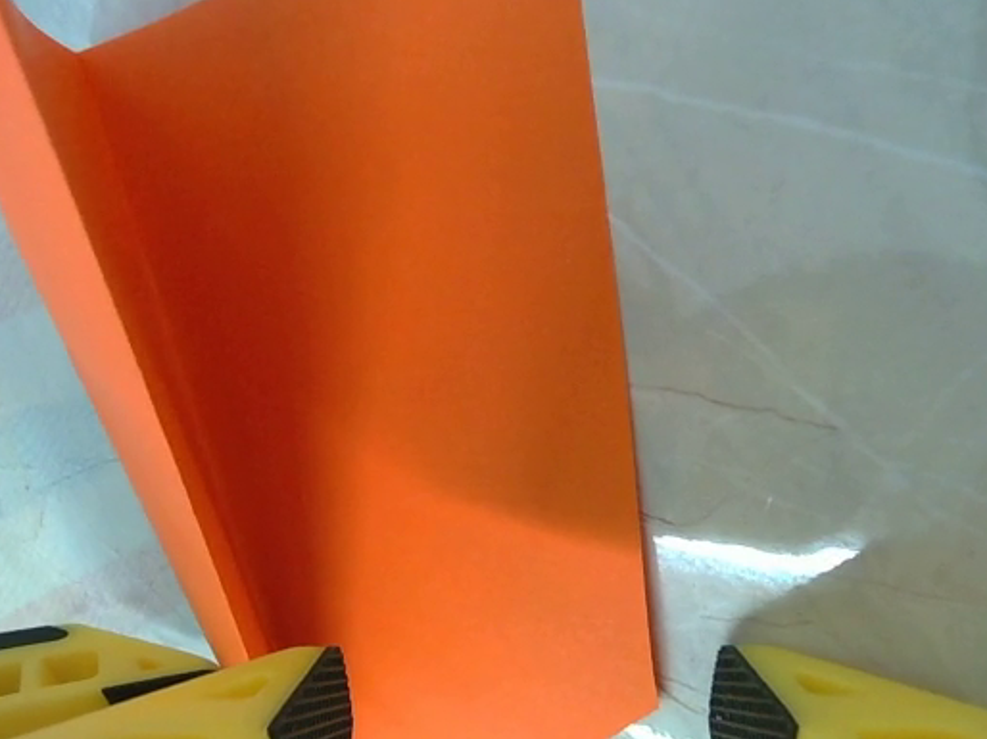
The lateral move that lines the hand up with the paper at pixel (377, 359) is 22 millimeters left.
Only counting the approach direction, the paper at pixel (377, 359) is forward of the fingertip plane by 31 millimeters.
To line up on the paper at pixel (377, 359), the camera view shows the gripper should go up.
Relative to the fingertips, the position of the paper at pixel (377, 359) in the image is higher.
